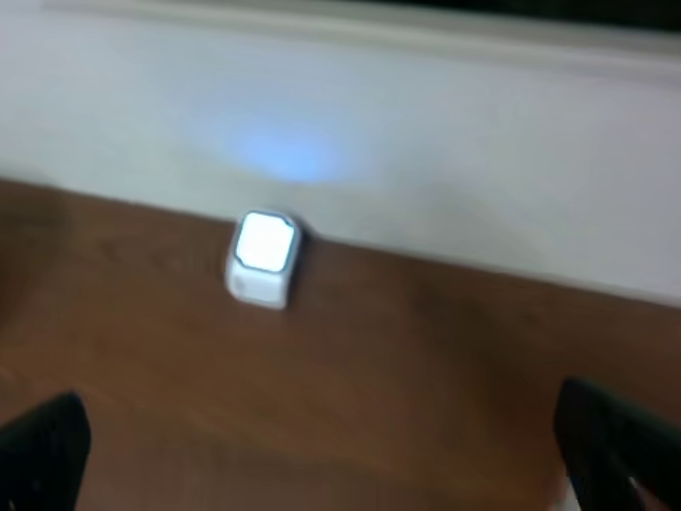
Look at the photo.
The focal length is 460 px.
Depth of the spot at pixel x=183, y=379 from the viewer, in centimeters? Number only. 64.3
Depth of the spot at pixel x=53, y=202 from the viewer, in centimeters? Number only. 84.7
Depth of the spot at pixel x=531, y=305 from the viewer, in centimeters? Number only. 74.2
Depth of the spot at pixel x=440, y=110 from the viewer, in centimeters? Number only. 56.5
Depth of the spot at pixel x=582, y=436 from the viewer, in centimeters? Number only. 8.9
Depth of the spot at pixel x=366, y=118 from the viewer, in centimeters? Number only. 59.5
